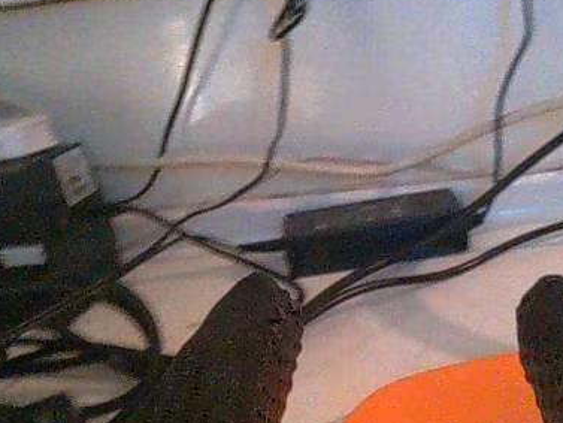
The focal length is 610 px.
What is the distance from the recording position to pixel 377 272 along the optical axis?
40.6cm

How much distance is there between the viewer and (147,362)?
0.311 m

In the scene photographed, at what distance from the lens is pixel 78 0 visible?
1.507 feet

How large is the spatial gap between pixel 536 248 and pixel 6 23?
414 millimetres

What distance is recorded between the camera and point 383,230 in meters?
0.414

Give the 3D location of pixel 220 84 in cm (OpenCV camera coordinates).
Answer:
(-4.3, -9.1, 45.7)

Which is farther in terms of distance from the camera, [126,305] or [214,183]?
[214,183]

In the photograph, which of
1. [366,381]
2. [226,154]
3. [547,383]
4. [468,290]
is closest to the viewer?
[547,383]

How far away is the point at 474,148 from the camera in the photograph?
436 millimetres

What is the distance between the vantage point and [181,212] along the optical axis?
0.483 m

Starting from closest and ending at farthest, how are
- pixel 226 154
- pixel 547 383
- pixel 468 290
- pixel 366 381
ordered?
pixel 547 383
pixel 366 381
pixel 468 290
pixel 226 154

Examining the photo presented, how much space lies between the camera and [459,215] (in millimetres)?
404

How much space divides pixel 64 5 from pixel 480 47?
29.5cm

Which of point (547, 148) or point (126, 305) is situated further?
point (547, 148)

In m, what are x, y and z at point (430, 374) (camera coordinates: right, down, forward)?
(0.070, 0.077, 0.272)

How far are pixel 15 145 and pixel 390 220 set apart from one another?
248 millimetres

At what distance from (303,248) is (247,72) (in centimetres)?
13.5

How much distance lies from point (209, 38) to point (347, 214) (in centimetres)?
15.7

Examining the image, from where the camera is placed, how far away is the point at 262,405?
77 millimetres

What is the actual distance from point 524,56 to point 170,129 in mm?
262

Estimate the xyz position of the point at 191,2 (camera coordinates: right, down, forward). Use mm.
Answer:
(-60, -142, 439)

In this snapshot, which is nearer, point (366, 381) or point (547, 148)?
point (366, 381)

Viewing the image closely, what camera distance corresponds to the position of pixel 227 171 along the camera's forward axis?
1.557ft
